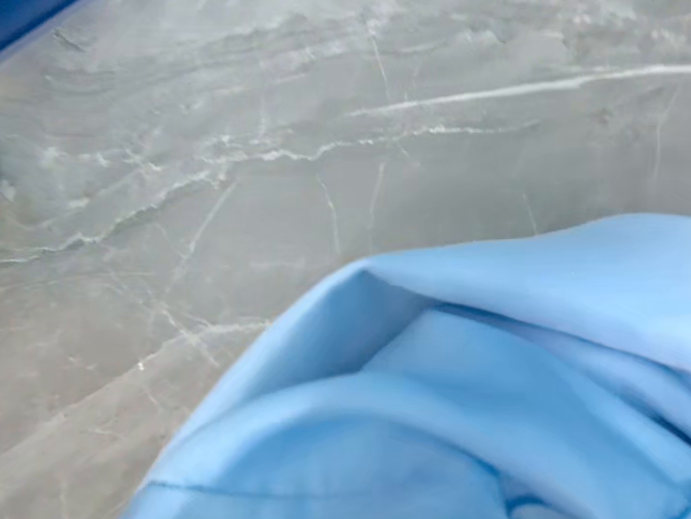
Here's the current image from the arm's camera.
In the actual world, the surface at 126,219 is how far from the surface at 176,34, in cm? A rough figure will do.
Approximately 12 centimetres
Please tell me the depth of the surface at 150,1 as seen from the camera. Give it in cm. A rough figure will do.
Approximately 45 centimetres
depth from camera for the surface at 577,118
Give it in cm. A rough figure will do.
Approximately 28 centimetres
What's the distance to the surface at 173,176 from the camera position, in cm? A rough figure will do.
Approximately 38 centimetres
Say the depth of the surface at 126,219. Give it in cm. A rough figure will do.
Approximately 38 centimetres
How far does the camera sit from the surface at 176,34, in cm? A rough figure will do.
Approximately 42 centimetres
